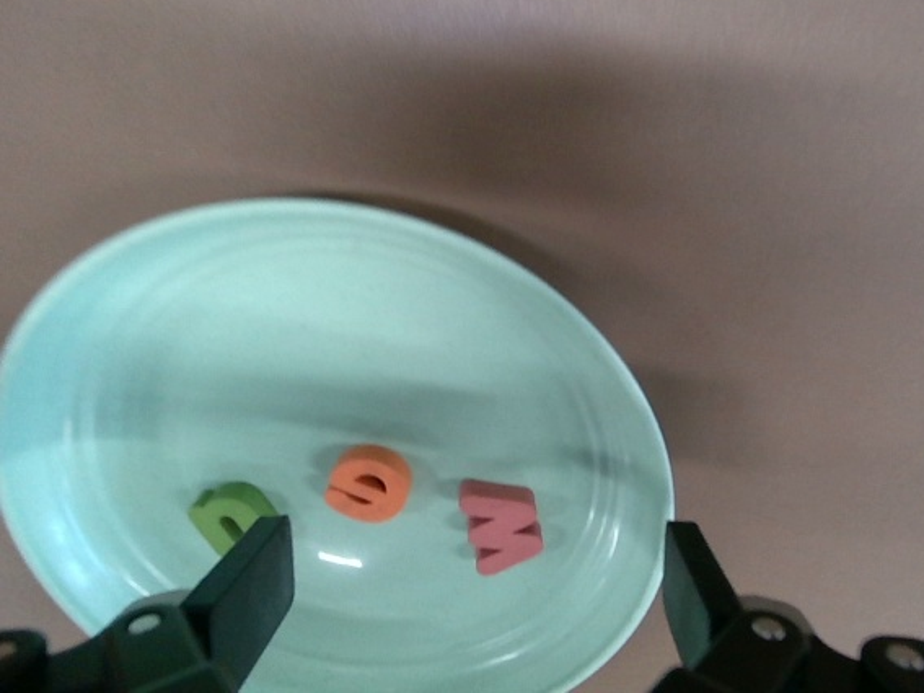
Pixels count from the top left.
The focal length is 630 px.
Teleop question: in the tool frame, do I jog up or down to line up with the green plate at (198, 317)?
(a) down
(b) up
(b)
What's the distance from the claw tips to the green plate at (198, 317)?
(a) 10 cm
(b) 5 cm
(a)
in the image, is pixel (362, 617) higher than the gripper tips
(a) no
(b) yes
(a)
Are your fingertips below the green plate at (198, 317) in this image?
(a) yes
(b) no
(a)
